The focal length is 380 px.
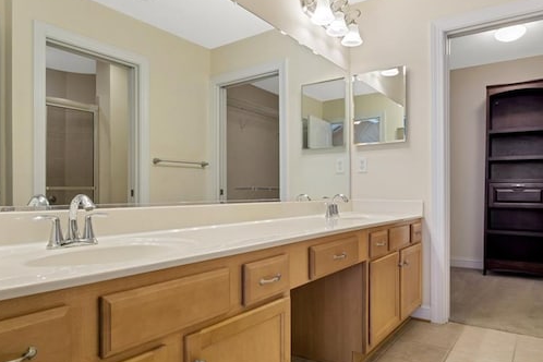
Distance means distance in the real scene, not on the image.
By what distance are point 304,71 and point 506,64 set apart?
119 inches

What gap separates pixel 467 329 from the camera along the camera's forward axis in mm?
2586

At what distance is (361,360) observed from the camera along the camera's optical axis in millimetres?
2008

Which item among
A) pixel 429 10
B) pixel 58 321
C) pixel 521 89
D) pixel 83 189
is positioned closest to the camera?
pixel 58 321

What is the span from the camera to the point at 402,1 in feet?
9.16

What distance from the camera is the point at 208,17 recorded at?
1.78m

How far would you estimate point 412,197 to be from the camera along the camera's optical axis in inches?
109

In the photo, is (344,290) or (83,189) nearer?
(83,189)

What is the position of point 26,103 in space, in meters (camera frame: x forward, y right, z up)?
(1.13, -0.76, 0.24)

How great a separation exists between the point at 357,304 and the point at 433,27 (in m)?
1.98

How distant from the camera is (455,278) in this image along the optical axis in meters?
4.00

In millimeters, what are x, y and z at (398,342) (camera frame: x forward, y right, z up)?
(2357, 756, -966)

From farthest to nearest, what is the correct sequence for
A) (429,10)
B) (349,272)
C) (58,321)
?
1. (429,10)
2. (349,272)
3. (58,321)

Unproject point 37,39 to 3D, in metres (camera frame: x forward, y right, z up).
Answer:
(1.16, -0.75, 0.45)

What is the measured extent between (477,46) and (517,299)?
94.7 inches

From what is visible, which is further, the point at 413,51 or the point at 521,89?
the point at 521,89

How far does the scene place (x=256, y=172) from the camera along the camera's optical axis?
82.4 inches

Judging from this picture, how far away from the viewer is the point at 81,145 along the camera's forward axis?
50.0 inches

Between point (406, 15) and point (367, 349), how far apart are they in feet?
7.43

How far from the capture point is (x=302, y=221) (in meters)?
2.16

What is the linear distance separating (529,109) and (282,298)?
4.06 meters

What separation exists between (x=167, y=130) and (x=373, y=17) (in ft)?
6.78

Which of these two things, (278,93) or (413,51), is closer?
(278,93)
